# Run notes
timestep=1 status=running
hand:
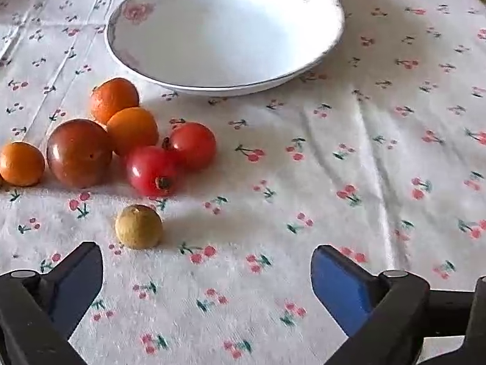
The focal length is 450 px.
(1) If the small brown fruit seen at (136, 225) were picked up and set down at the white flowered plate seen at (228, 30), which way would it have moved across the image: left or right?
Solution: Right
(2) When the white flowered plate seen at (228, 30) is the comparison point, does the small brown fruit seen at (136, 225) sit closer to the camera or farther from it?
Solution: Closer
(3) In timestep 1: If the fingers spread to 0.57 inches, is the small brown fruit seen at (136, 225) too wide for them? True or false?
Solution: True
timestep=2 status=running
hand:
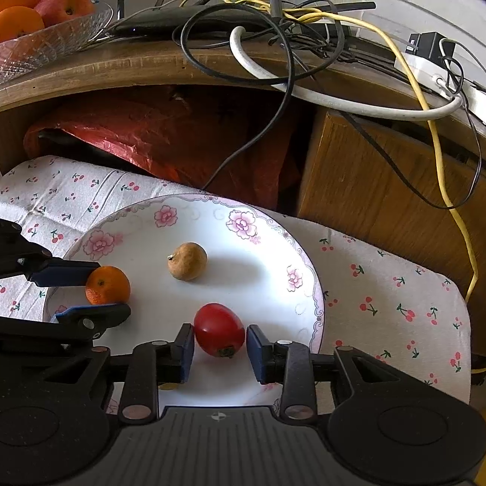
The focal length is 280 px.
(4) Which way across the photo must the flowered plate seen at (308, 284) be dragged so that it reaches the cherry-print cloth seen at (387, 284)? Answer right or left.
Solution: Right
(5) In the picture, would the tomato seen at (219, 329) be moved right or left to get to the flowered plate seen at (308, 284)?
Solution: Right
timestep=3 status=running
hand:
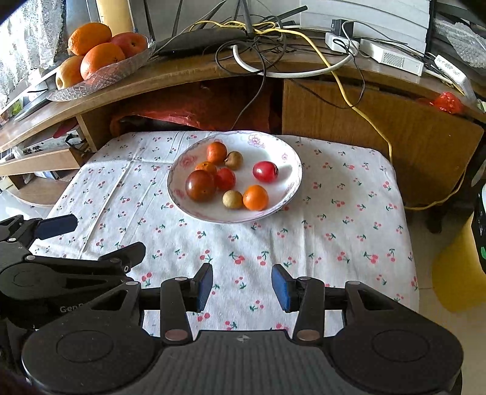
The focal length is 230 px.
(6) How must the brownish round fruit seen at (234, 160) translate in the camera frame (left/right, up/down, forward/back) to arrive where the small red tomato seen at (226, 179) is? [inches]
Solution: Left: 0.3 inches, down: 1.3 inches, back: 1.0 inches
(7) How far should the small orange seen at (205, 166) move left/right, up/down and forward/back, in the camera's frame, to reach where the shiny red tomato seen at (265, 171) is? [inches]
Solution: Right: 3.2 inches, down: 0.4 inches, back: 0.6 inches
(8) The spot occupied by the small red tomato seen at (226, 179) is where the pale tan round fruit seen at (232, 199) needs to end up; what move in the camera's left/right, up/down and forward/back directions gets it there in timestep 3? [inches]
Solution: Left: 0.4 inches, up: 1.1 inches, forward: 0.8 inches
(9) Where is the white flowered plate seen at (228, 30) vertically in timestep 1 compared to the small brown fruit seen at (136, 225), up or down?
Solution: Up
